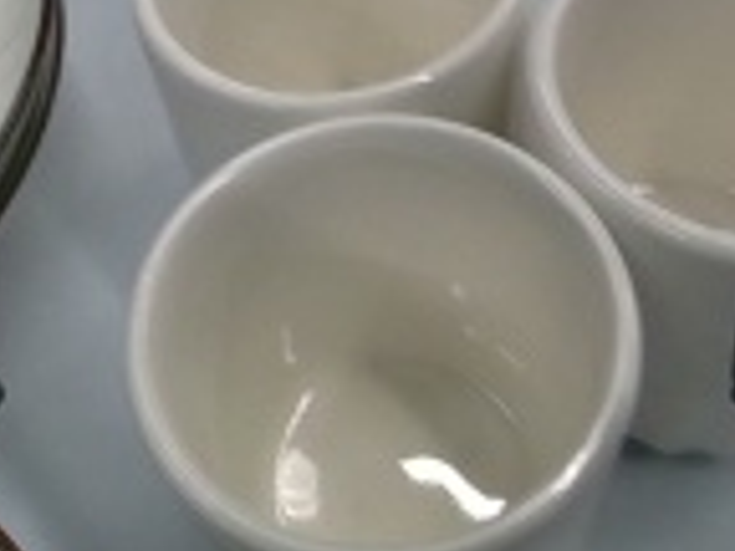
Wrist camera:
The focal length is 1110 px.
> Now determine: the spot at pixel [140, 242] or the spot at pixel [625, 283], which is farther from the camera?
I think the spot at pixel [140, 242].
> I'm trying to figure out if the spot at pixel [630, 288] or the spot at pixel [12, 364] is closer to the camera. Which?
That's the spot at pixel [630, 288].
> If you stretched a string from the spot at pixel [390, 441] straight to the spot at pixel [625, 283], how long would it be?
About 69mm apart.
